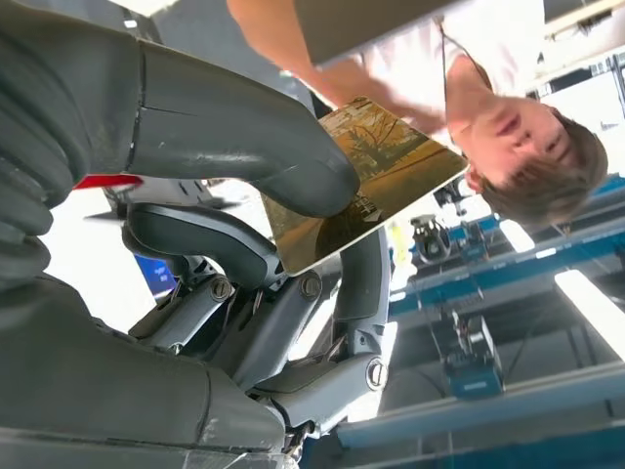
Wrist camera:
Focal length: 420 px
Say whether point column 451, row 415 is located less than 500 centimeters from the camera that shot this.
Options: Yes | No

Yes

Say whether point column 406, row 233 is located less than 300 centimeters from the camera that shot this.
Options: Yes | No

Yes

Say whether point column 318, row 23 is located less than 70 centimeters from the camera that shot this.
Options: Yes | No

Yes

Say whether point column 414, row 217 is located less than 300 centimeters from the camera that shot this.
Options: No | Yes

Yes

Say whether point column 409, row 421 is located less than 600 centimeters from the camera that shot this.
Options: No | Yes

Yes

Estimate, in the real 3D scene, the distance from point column 414, row 217 to point column 318, row 23.
Options: 689 centimeters | 349 centimeters | 90 centimeters | 177 centimeters

177 centimeters

